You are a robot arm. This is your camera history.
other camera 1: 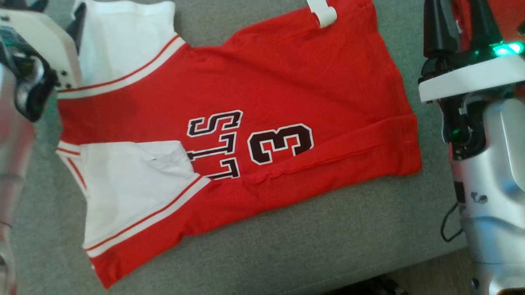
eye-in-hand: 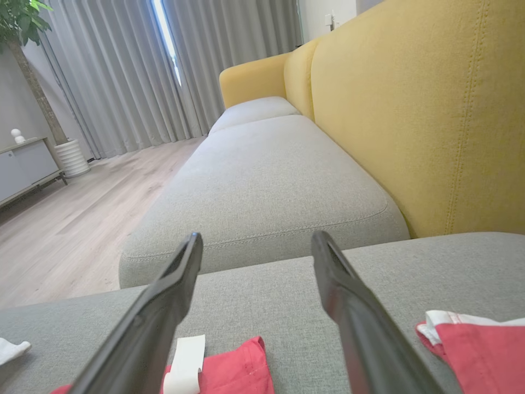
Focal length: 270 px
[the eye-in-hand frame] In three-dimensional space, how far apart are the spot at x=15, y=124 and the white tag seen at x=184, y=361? 3433 mm
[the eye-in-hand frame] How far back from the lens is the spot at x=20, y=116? 2618 mm
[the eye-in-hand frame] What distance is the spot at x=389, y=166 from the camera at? 549 mm
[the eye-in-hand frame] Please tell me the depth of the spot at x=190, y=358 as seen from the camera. 208 mm
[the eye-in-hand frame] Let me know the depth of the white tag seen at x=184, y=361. 206 mm
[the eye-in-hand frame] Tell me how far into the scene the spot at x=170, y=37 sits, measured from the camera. 3104 mm
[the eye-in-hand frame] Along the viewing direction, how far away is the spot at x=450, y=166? 399 mm
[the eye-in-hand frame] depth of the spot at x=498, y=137 354 mm
